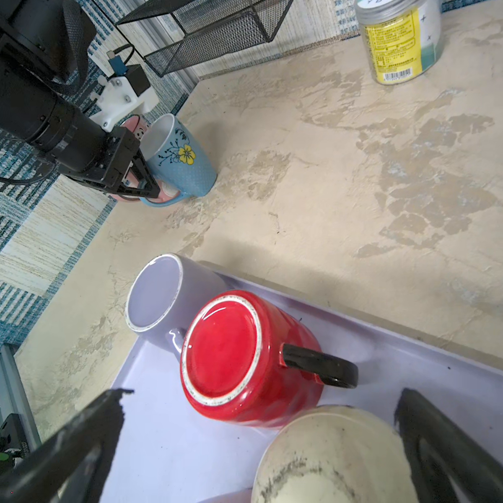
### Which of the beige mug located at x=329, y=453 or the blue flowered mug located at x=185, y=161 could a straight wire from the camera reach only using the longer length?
The blue flowered mug

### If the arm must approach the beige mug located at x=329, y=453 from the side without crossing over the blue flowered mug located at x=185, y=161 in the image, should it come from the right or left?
Right

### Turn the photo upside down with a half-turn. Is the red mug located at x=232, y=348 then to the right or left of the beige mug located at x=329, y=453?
Right

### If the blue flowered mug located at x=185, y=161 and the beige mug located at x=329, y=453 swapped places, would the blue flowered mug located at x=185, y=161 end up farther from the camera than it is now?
No

